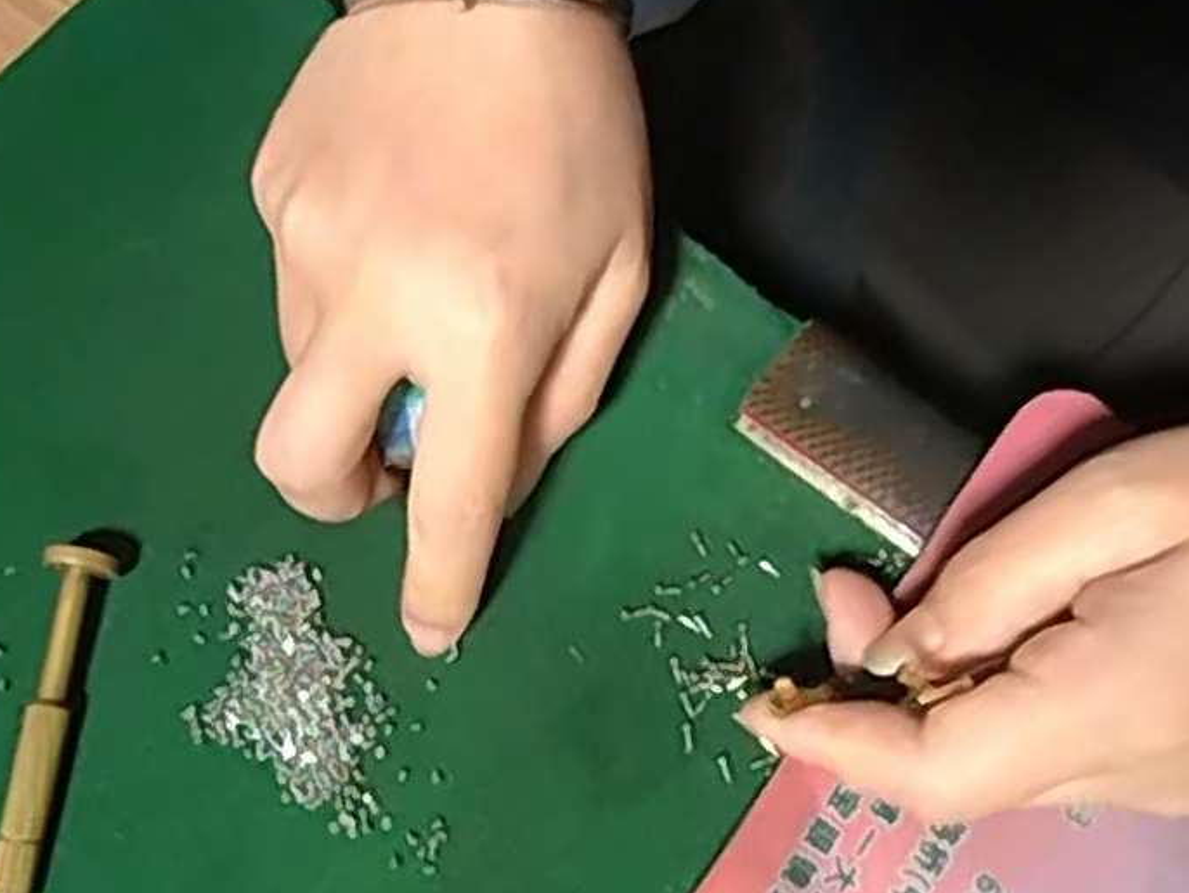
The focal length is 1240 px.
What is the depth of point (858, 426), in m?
0.271
